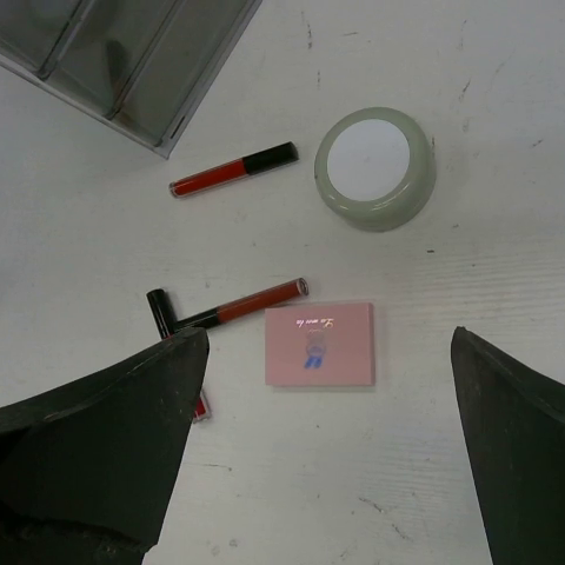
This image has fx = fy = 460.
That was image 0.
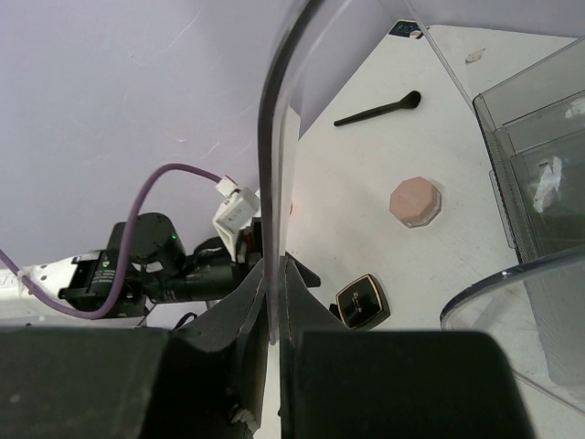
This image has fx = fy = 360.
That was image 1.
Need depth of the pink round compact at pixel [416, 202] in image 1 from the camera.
0.478 m
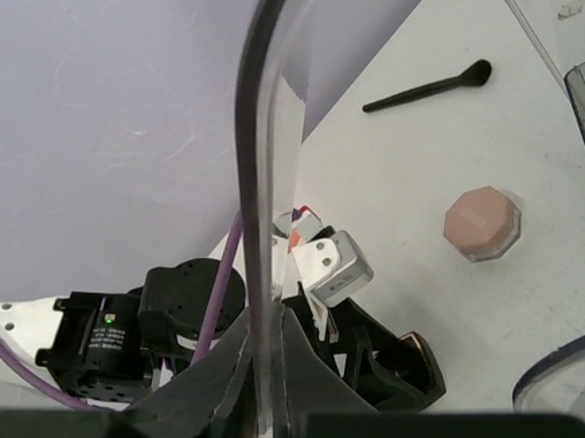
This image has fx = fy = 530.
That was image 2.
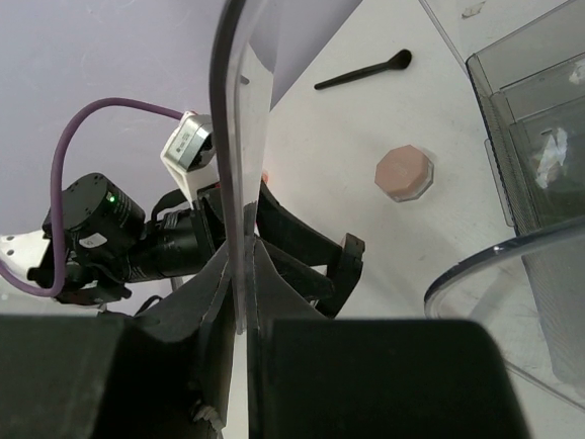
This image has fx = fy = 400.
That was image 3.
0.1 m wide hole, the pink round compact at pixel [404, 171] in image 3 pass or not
Yes
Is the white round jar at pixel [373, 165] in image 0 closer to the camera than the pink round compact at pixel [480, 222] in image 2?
Yes
